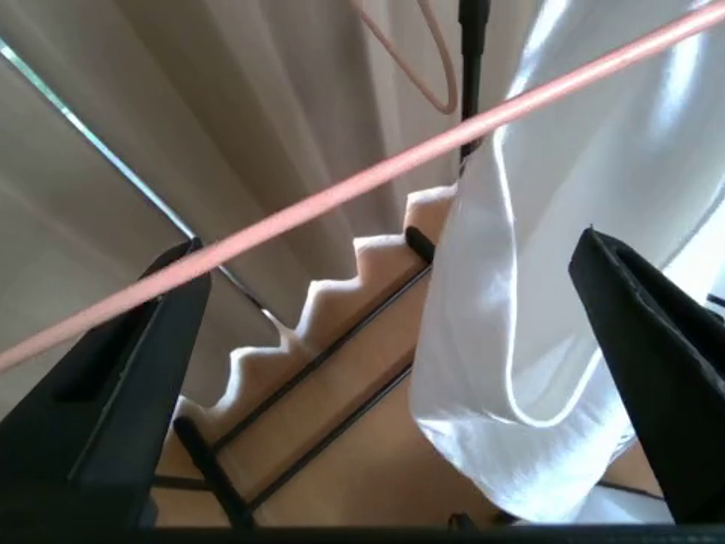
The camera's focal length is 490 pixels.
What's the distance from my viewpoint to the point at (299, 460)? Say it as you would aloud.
forty-five inches

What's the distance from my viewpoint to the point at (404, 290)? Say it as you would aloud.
fifty inches

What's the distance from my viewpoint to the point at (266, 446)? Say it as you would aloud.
forty-six inches

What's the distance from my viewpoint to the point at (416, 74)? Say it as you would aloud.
thirty-two inches

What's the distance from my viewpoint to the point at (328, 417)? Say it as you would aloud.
forty-six inches

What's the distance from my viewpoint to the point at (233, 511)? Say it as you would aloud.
forty-three inches

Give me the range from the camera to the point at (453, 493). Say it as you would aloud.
forty-two inches

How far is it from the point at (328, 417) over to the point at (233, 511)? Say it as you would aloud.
twelve inches

